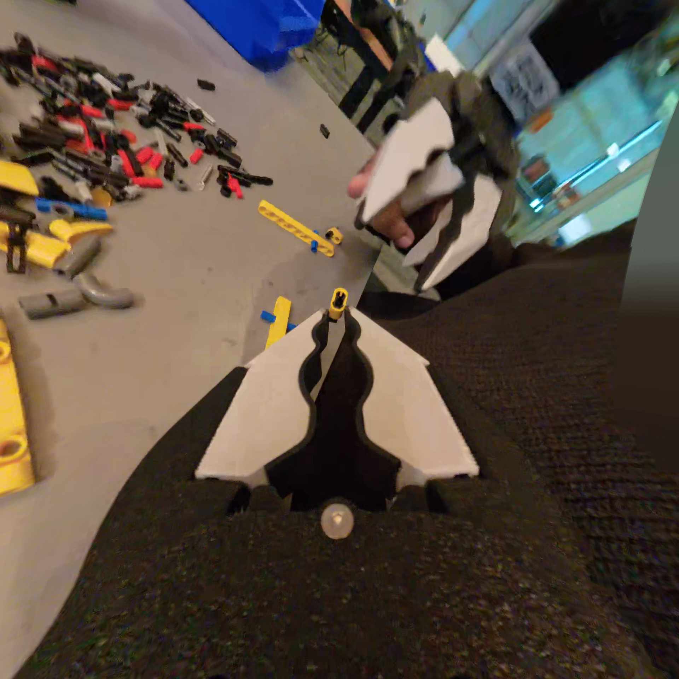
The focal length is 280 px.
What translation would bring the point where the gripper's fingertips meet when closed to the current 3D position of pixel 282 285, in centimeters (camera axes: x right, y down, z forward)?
(-4.1, -2.4, 4.9)

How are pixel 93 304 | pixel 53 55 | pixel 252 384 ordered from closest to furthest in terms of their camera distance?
pixel 252 384, pixel 93 304, pixel 53 55

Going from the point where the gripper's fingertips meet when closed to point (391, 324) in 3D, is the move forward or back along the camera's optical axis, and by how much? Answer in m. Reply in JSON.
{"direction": "forward", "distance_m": 0.073}

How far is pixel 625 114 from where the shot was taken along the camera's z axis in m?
3.72

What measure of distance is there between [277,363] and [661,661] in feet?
0.44

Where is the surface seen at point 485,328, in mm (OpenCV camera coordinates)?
(95, -7, 185)

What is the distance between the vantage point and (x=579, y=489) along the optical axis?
0.345 feet

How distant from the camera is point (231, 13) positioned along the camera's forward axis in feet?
1.01

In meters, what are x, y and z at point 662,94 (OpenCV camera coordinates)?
(3.899, -2.952, 3.434)

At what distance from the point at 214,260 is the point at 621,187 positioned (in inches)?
165.23

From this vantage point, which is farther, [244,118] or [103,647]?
[244,118]

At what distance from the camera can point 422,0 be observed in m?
4.48

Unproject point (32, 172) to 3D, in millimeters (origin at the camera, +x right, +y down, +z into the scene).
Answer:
(-141, -77, 131)

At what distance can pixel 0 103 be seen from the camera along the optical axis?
0.14 metres

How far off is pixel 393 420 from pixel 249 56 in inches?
17.75

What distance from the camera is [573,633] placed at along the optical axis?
0.04m

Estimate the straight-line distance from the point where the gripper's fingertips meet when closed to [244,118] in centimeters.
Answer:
25.0

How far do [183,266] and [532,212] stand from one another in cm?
554.8

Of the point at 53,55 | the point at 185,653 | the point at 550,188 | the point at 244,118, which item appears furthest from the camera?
the point at 550,188

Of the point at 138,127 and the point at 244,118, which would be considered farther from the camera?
the point at 244,118

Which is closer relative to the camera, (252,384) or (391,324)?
(252,384)

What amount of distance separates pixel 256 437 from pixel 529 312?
0.18 meters

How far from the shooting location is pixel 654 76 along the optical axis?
11.102 feet

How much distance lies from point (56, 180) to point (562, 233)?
191.71 inches

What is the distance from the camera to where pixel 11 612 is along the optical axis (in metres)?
0.08

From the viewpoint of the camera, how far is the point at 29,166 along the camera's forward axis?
0.430 ft

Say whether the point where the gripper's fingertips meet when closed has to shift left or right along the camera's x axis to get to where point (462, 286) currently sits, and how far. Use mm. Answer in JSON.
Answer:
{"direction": "right", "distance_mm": 140}
